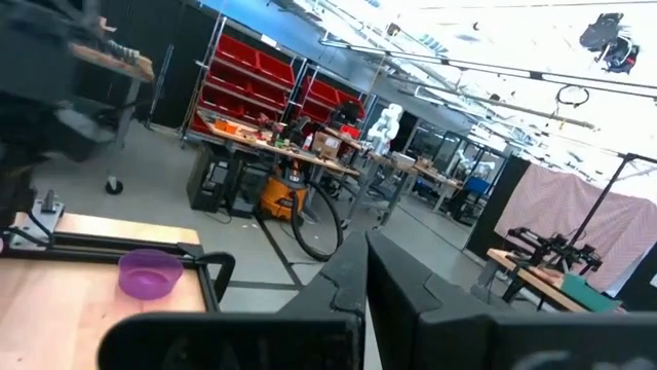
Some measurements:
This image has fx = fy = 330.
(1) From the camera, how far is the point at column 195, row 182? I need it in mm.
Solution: It's roughly 3059 mm from the lens.
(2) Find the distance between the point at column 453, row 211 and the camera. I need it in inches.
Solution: That's 235.6 in.
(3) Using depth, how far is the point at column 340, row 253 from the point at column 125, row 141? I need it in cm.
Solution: Best guess: 444.4 cm.
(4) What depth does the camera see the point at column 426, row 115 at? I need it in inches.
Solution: Depth: 227.1 in.
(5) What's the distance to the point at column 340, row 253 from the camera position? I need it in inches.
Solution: 3.4 in, roughly.
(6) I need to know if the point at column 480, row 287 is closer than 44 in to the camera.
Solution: no
